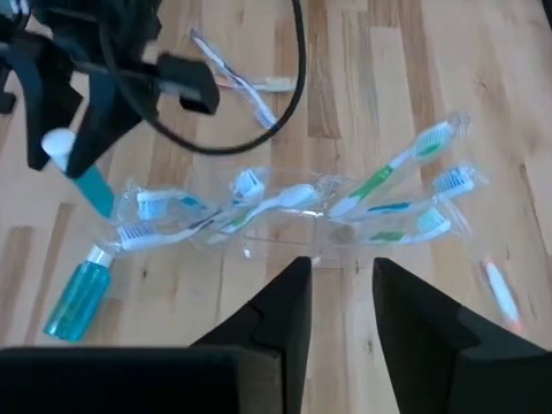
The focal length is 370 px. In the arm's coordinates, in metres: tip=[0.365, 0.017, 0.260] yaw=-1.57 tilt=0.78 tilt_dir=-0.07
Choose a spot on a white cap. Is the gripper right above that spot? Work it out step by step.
White cap: at (60, 146)
Spot straight below the gripper: (298, 343)
Gap right in the picture: about -0.172 m
Gap up in the picture: about 0.113 m
Picture right, in the arm's axes = (cos(yaw), sin(yaw)) = (cos(-1.57), sin(-1.57)) = (0.001, -1.000)
Picture up, in the arm's axes = (-sin(yaw), cos(yaw)) = (1.000, 0.001)
Move = gap right * picture right + gap up * picture up = -0.172 * (0.001, -1.000) + 0.113 * (1.000, 0.001) = (0.113, 0.172) m
Target = tip + move = (0.365, 0.017) + (0.113, 0.172) = (0.478, 0.189) m
Length of the move = sqrt(0.113^2 + 0.172^2) = 0.206 m
Lined up (within 0.02 m)? 0.206 >= 0.02, so no
